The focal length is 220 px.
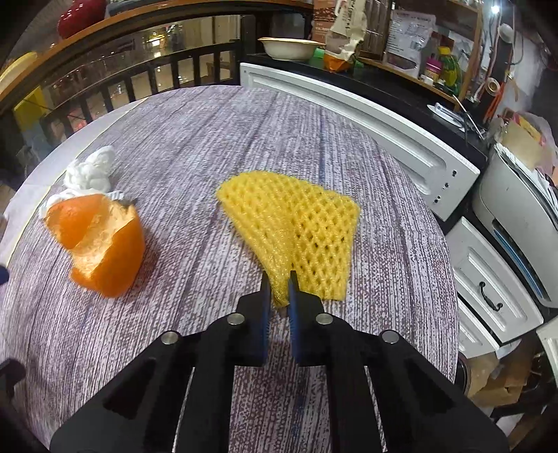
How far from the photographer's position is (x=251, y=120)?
27.7cm

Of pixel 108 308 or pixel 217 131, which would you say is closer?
pixel 108 308

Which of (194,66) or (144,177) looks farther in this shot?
(194,66)

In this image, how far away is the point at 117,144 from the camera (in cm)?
24.9

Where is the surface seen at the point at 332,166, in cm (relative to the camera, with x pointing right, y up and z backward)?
(5.5, 6.2, -21.7)

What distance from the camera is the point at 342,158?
0.23 metres

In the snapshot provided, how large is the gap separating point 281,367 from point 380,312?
0.241 ft

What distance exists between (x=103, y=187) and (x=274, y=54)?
1.883 feet

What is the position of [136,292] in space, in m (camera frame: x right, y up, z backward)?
(-0.103, -0.048, -0.124)

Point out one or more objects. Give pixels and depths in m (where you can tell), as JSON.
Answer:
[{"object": "printer", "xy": [516, 206]}, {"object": "peel", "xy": [101, 240], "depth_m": 0.099}, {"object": "yellow foam fruit net", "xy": [296, 223]}, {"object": "tissue", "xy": [91, 174]}, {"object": "white drawers", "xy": [488, 293]}]

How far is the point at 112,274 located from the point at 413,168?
0.49m

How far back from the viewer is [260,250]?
127mm

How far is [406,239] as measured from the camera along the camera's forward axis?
163mm

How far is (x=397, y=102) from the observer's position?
336 mm

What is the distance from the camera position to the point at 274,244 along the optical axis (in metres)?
0.13

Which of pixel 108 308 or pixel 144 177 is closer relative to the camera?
pixel 108 308

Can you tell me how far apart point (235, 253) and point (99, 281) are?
0.312 ft

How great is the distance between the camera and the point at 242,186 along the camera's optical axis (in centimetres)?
13.6
